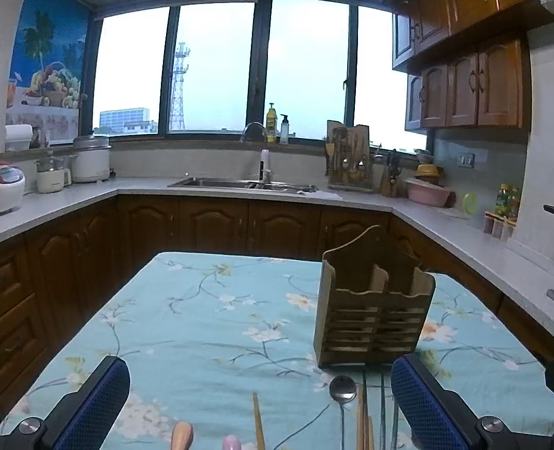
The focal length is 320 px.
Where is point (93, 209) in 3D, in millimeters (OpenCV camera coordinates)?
(-846, -94, 1312)

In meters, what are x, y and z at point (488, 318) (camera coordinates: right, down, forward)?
(0.453, 0.182, 0.548)

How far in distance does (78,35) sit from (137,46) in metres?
0.49

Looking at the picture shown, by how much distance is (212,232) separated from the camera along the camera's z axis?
5.158ft

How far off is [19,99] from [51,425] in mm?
2092

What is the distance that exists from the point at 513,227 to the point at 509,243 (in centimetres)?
10.0

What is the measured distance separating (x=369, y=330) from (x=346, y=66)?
2158 millimetres

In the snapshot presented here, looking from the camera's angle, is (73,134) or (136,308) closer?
(136,308)

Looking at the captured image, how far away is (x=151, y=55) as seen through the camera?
6.628 ft

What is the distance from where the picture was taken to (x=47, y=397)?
0.26 meters

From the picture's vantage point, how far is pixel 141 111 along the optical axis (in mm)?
2119

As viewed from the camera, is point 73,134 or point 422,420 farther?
point 73,134

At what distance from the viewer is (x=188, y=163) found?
2.06 metres

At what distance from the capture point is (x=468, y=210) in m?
1.28

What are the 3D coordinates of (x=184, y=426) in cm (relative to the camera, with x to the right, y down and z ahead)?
(-9.3, 20.2, 26.6)

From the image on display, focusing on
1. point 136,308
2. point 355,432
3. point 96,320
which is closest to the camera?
point 355,432

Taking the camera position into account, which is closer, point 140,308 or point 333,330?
point 333,330

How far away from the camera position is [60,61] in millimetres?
1630

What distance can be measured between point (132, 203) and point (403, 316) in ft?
4.88

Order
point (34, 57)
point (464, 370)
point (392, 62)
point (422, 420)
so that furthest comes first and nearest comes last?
point (392, 62), point (34, 57), point (464, 370), point (422, 420)

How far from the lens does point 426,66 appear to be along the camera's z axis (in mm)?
1621

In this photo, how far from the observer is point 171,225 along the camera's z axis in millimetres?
1563

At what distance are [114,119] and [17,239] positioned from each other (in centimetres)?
160.9
